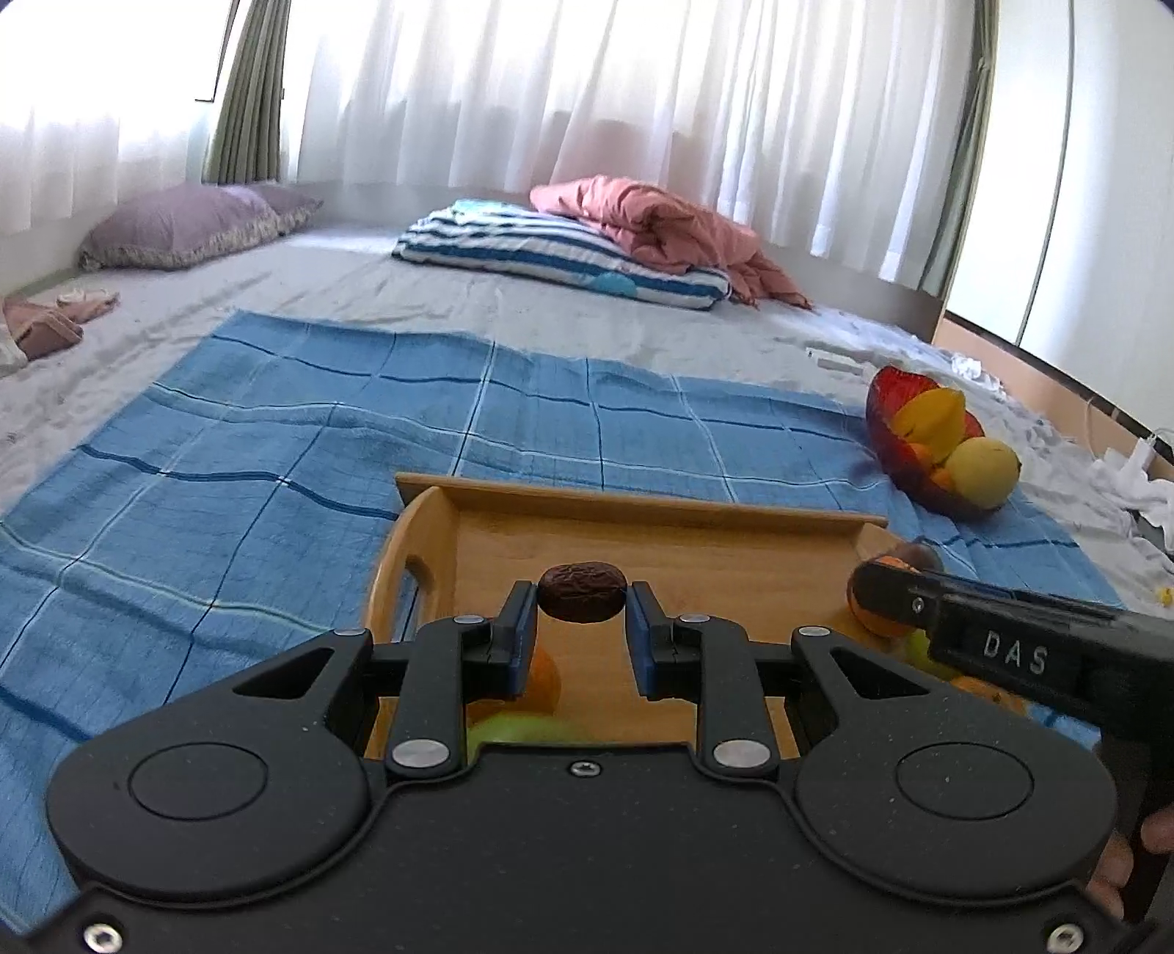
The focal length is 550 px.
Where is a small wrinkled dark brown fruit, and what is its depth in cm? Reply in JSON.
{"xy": [582, 591], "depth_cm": 15.2}
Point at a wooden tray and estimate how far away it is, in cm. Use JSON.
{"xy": [639, 507], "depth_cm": 36.3}
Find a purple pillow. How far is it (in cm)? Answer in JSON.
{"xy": [177, 224], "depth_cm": 83.9}
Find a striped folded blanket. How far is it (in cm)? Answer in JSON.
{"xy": [558, 250], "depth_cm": 104.8}
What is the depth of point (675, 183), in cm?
149.9
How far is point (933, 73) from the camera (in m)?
1.242
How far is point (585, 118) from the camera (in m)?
1.376
